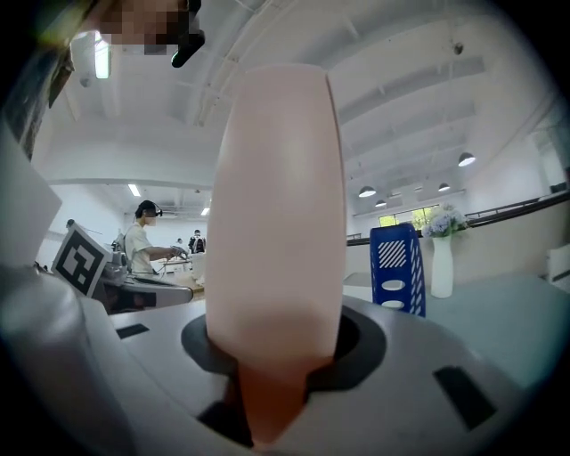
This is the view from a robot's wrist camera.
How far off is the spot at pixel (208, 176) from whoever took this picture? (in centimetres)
222.3 centimetres
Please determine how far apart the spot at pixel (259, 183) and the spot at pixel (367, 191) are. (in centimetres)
423.2 centimetres
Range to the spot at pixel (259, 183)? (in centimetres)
5.7 centimetres
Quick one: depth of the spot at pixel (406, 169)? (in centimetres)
356.2 centimetres
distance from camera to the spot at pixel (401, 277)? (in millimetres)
228 millimetres
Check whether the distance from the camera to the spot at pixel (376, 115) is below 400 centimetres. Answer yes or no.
yes
